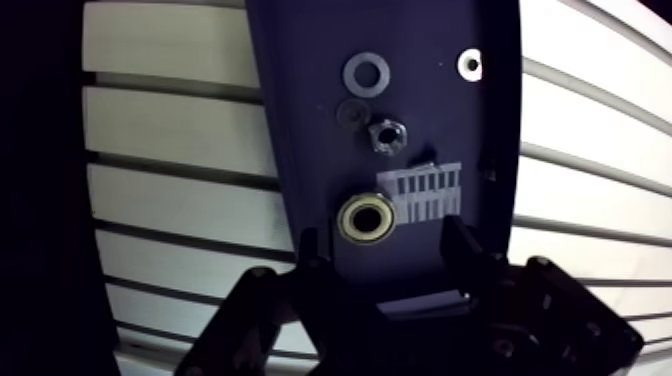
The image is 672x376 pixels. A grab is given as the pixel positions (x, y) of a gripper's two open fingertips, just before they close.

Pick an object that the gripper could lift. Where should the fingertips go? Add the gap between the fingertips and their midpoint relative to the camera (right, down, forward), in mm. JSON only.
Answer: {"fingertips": [[352, 152], [417, 111]], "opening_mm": 41, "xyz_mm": [33, -31, 197]}

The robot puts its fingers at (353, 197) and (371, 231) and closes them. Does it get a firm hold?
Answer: No

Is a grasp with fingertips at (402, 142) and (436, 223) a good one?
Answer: No

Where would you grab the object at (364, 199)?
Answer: [[341, 166], [386, 253]]

